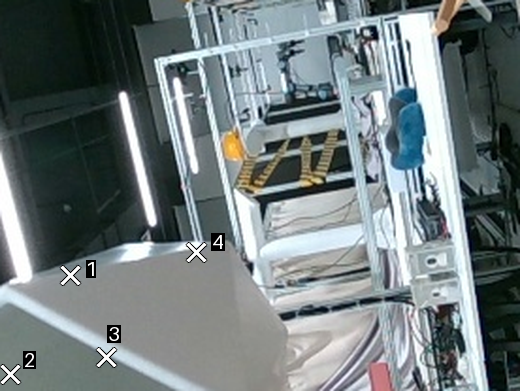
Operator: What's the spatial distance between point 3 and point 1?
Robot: ~5.3 cm
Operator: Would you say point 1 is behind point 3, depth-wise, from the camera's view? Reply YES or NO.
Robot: NO
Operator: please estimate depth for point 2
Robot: ~17.3 cm
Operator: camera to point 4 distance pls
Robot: ~17.3 cm
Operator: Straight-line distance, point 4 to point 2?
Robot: ~5.1 cm
